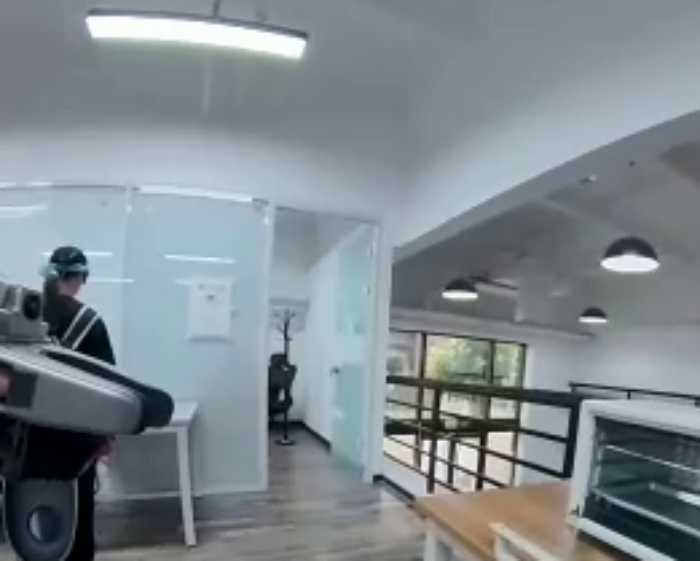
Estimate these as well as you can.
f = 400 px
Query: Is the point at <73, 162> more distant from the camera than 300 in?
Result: No.
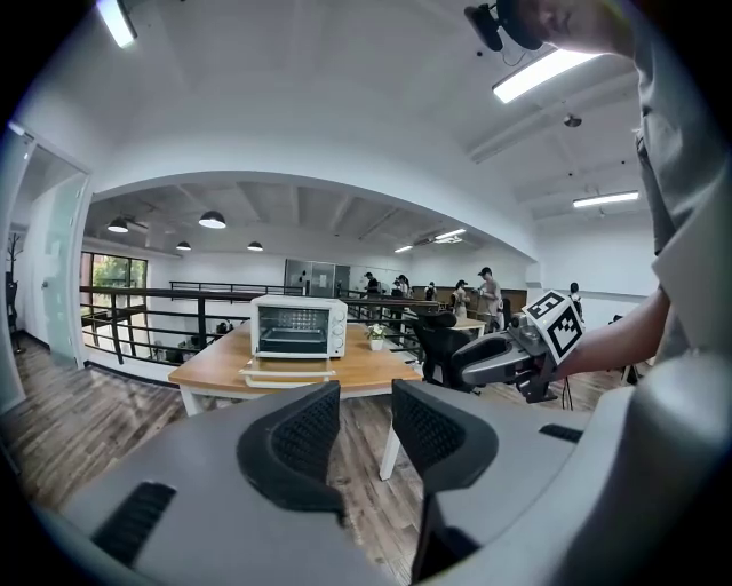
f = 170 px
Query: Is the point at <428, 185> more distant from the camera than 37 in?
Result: Yes.
